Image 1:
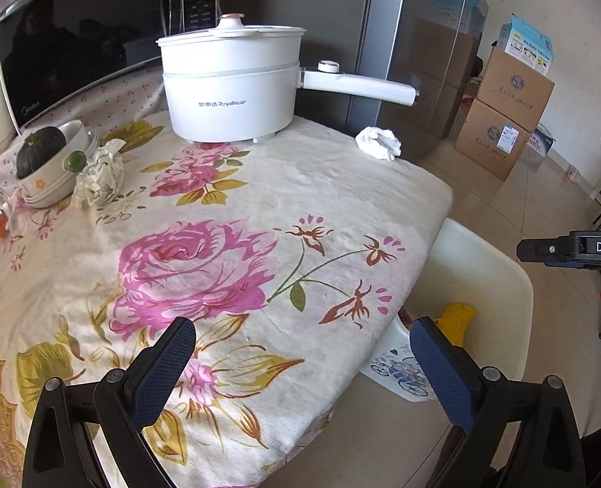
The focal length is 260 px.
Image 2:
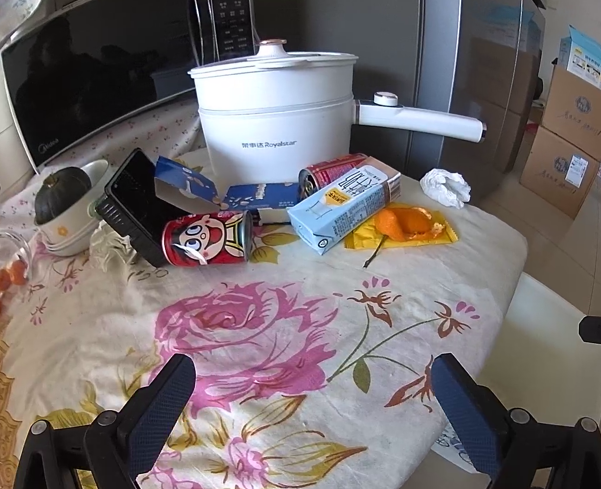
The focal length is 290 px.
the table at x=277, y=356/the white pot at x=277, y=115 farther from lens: the white pot
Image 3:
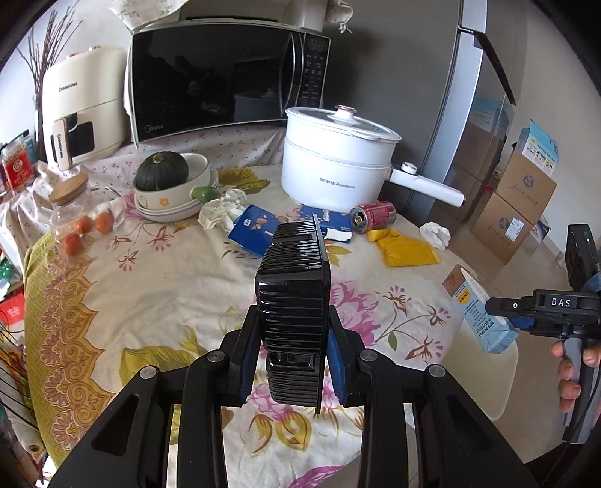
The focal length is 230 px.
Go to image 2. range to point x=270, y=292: 25.6 centimeters
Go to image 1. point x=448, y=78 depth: 68.5 centimeters
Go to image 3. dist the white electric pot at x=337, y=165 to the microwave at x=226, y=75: 30.8 centimeters
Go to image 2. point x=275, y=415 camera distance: 17.0 centimeters
